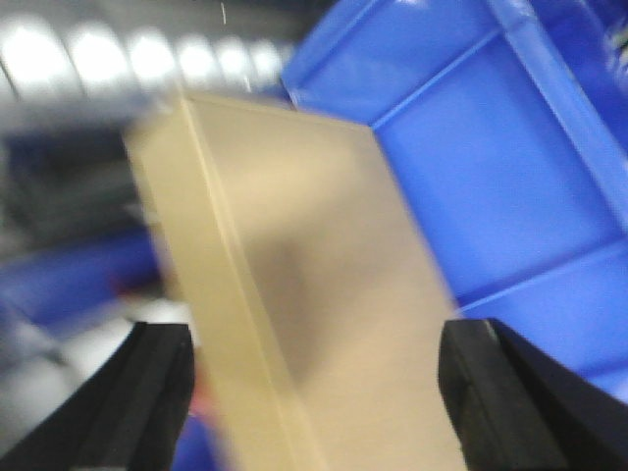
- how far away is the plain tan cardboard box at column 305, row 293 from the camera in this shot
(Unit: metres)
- Close to 0.241 metres.
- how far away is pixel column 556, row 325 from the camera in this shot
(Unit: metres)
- Close to 0.283 metres.
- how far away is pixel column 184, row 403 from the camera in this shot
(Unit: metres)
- Close to 0.107 metres.
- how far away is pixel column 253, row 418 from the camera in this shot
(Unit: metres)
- Close to 0.220 metres.
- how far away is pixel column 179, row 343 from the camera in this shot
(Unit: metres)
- Close to 0.105 metres.
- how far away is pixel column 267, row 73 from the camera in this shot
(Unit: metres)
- Close to 0.396 metres.
